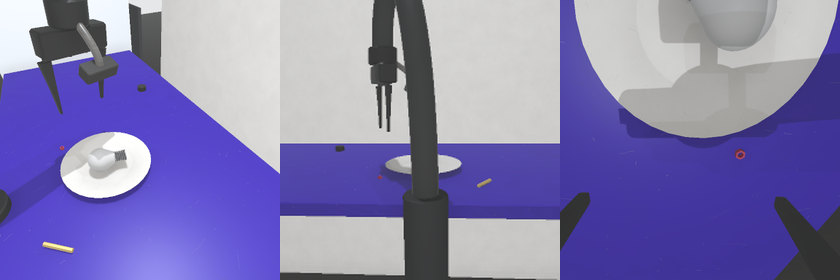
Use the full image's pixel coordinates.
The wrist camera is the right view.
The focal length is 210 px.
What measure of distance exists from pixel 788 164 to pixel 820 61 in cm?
11.1

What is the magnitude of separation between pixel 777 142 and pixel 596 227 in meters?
0.242

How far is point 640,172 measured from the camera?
8.97 inches

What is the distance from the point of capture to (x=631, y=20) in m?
0.162

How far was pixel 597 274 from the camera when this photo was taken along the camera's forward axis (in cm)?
28.7

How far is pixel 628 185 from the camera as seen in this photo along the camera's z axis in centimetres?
23.3

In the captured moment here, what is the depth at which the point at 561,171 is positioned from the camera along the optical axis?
0.214 meters

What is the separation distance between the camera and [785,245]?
307 mm

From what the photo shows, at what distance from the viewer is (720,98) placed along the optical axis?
197 millimetres

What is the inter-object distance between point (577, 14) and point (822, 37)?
195 mm

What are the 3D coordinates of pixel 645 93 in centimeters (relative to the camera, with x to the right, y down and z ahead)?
(-4.9, -4.2, 18.2)

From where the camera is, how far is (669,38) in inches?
6.82

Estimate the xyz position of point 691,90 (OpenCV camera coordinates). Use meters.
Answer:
(-0.008, -0.046, 0.194)

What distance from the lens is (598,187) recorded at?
22.8cm

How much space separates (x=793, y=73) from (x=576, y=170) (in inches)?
9.34

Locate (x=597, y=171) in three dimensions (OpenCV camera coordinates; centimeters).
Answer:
(-11.3, 3.5, 22.0)
